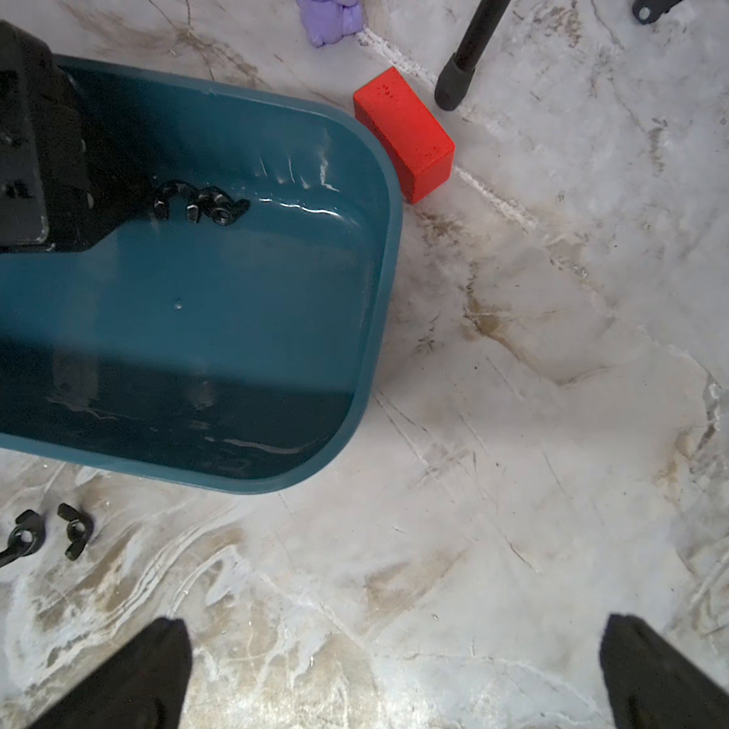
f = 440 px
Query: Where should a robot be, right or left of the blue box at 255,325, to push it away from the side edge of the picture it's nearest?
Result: left
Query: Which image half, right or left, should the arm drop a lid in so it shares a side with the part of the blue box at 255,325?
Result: left
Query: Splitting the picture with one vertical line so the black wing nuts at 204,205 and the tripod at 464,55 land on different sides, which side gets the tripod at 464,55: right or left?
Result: right
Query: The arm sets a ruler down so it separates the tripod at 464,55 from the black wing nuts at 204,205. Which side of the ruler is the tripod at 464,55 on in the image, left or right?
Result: right
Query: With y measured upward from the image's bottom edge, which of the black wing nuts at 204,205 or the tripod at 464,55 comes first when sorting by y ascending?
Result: the black wing nuts
